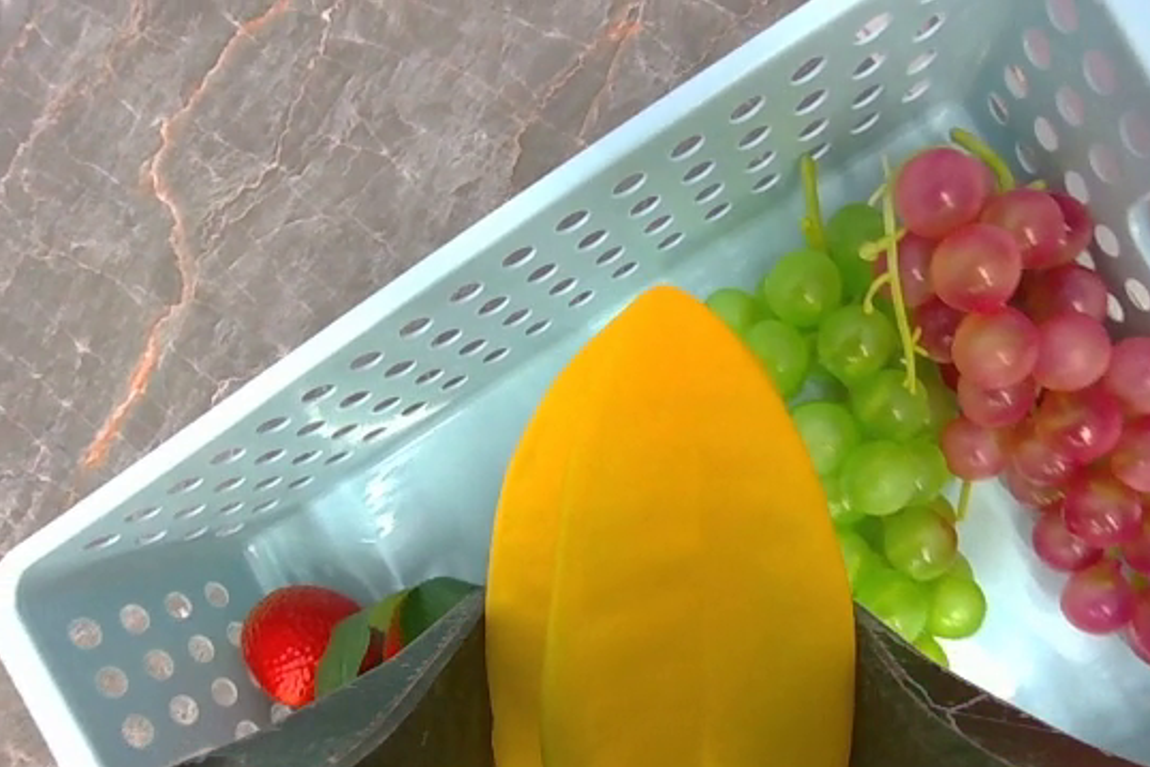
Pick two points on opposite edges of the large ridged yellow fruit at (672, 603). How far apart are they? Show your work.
Real size ≈ 5.2 cm
Endpoints: (488, 603), (851, 603)
Apparent size = 851 - 488 = 363 px
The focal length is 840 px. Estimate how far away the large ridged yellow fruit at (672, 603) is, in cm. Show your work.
Depth = focal length · real size / apparent size = 840 · 5.2 / 363 = 12.0 cm
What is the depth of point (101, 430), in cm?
29.2
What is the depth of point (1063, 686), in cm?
23.9
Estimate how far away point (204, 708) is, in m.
0.237
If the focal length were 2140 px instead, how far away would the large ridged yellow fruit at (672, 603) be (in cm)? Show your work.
Depth = focal length · real size / apparent size = 2140 · 5.2 / 363 = 30.7 cm
